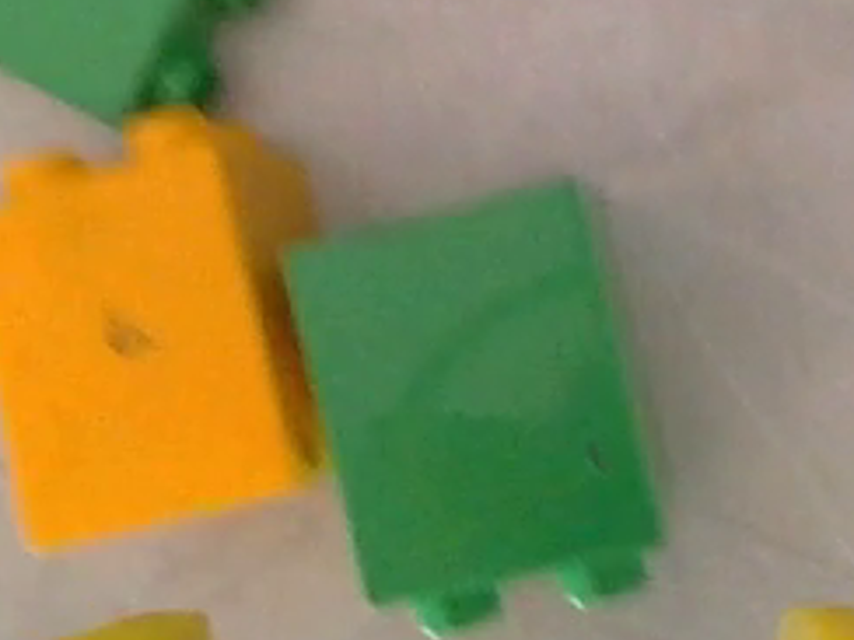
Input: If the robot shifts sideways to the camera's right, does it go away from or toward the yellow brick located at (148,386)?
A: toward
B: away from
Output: B
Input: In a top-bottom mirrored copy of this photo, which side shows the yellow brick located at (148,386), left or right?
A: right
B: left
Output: B
